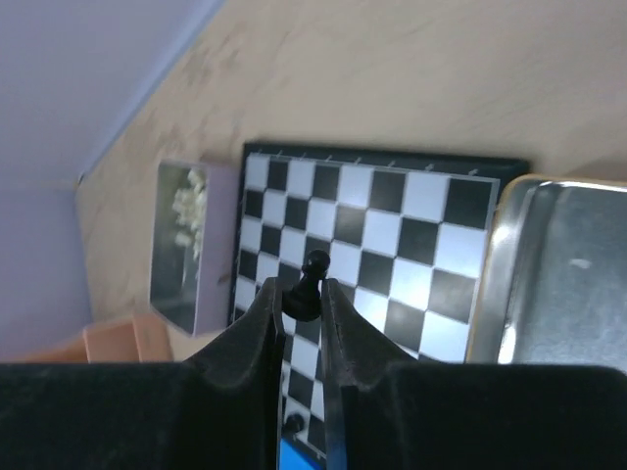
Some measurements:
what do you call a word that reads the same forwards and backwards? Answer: a palindrome
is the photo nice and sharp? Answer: no, it's rather blurry and soft.
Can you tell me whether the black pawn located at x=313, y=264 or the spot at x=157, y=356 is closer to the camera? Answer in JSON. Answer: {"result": "black pawn located at x=313, y=264"}
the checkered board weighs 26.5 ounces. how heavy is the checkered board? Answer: it weighs 26.5 ounces.
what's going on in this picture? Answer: a gripper is holding a dark chess piece above a black and white checkered board, with a metal tray and an open box of pale pieces nearby.
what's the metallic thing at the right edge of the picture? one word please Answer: tray
